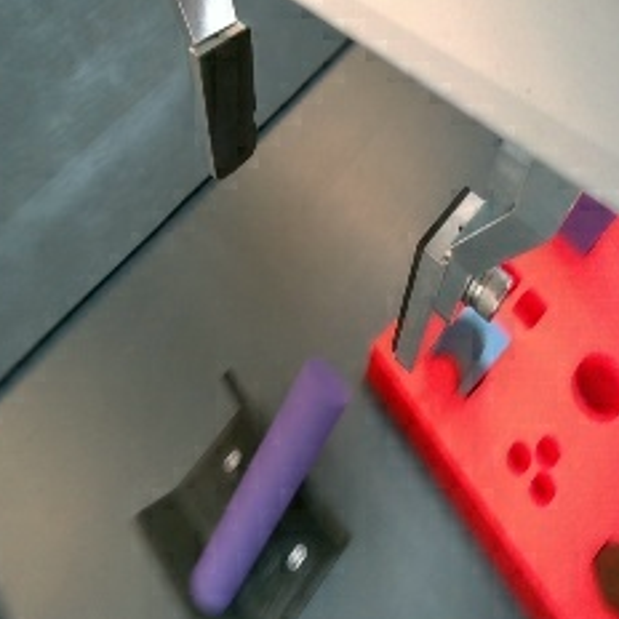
Seen from the camera, point x=526, y=476 lies at a depth of 28.8 cm.
Seen from the camera, point x=260, y=300 lies at a depth of 39.3 cm.
Seen from the camera, point x=468, y=617 lies at a depth of 30.4 cm.
Seen from the camera, point x=553, y=70 lies at a depth of 6.4 cm.
Seen from the camera, point x=17, y=97 lies at a depth of 35.2 cm.
Seen from the camera, point x=38, y=478 lies at a depth of 34.4 cm.
